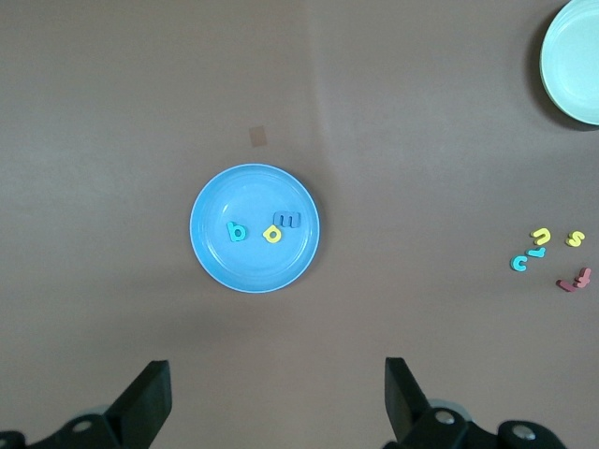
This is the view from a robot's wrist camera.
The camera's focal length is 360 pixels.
(1) Can you tell how far point x=269, y=51 is from the camera (m)?
Solution: As far as I can tell, point x=269, y=51 is 0.551 m from the camera.
(2) Point x=548, y=241: less than 1 m from camera? (yes/no)
Solution: yes
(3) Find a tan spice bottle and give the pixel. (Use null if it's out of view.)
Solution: null
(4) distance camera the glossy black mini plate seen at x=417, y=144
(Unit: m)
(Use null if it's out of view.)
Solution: null
(5) Does the photo show a blue plate? (yes/no)
Solution: yes
